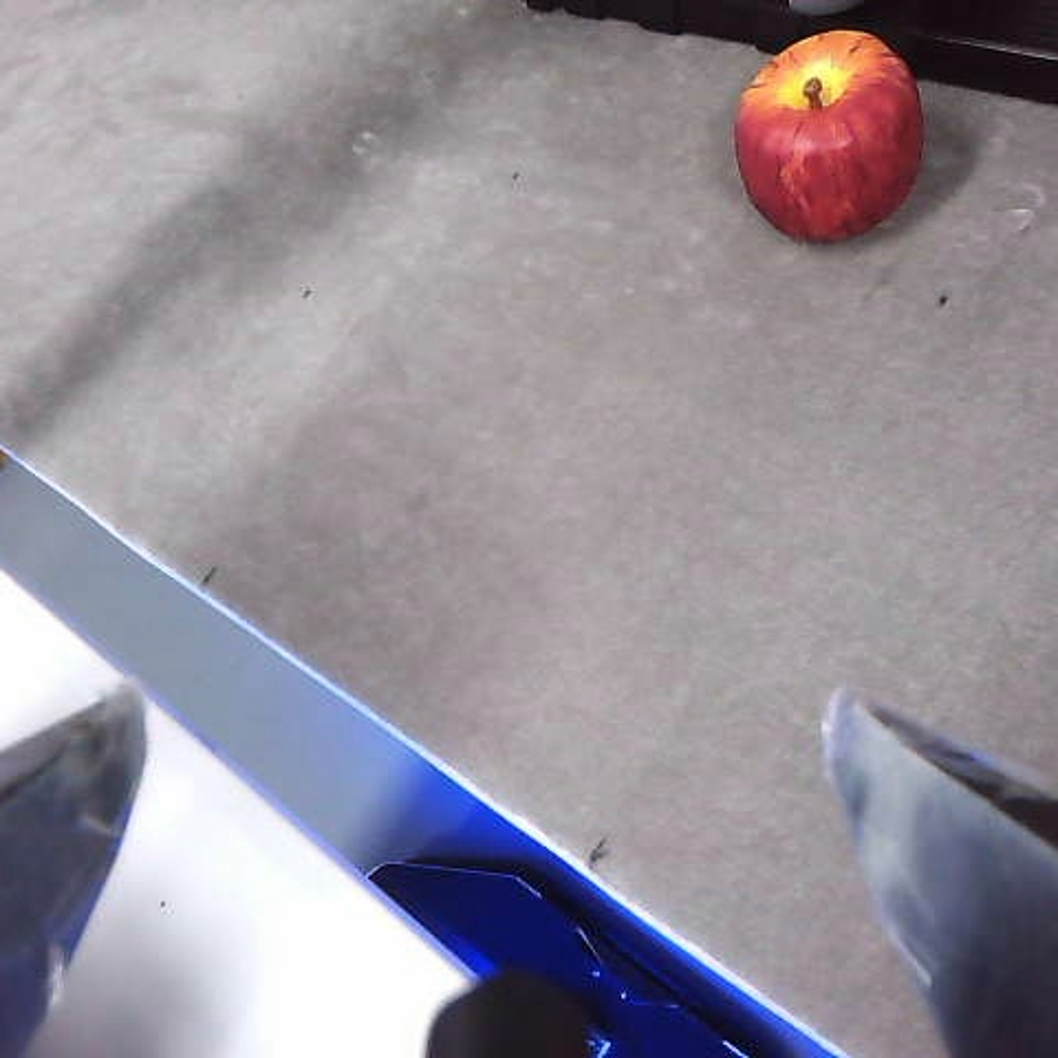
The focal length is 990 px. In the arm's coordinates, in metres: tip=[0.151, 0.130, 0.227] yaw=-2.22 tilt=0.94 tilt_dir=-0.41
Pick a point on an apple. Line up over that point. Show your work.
Apple: at (827, 133)
Spot straight below the gripper: (698, 945)
Gap right in the picture ≈ 0.081 m
Gap up in the picture ≈ 0.262 m
Picture right, in the arm's axes = (cos(yaw), sin(yaw)) = (cos(-2.22), sin(-2.22)) = (-0.605, -0.797)
Picture up, in the arm's axes = (-sin(yaw), cos(yaw)) = (0.797, -0.605)
Move = gap right × picture right + gap up × picture up = 0.081 × (-0.605, -0.797) + 0.262 × (0.797, -0.605) = (0.160, -0.223) m
Goal = tip + move = (0.151, 0.130) + (0.160, -0.223) = (0.311, -0.093) m
Distance to move = √(0.160² + (-0.223)²) = 0.274 m
Already lined up (within 0.02 m)? 0.274 ≥ 0.02, so no
